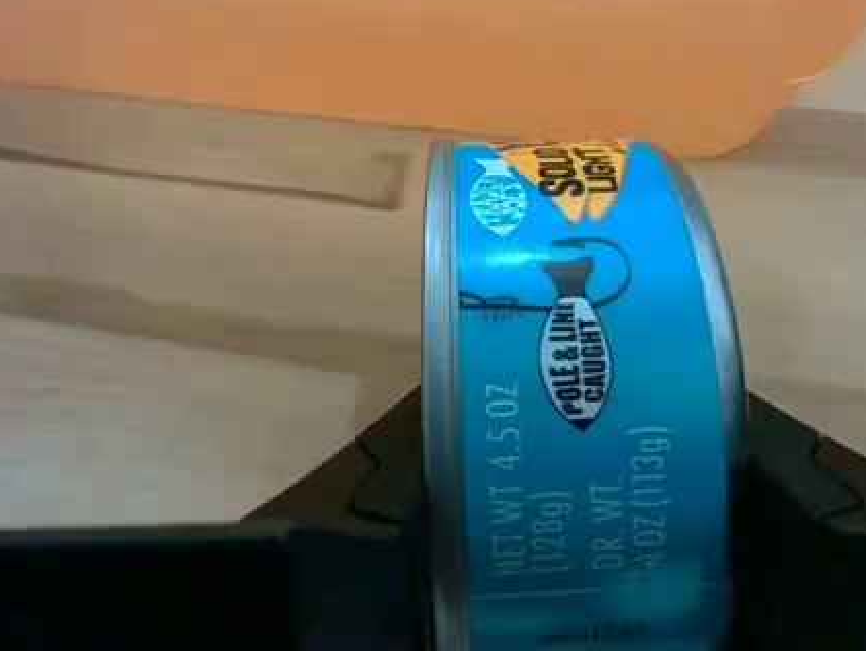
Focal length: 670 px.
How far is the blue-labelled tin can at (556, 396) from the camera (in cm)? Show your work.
Actual size ≈ 3.4 cm
Opposite edges: (423, 396), (743, 396)
Size in the image = 743 - 423 = 320 px
Distance = focal length × actual size / size in the image = 670 × 3.4 / 320 = 7.1 cm
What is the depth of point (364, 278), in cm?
17.3
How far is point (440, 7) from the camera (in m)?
0.19
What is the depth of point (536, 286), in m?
0.07
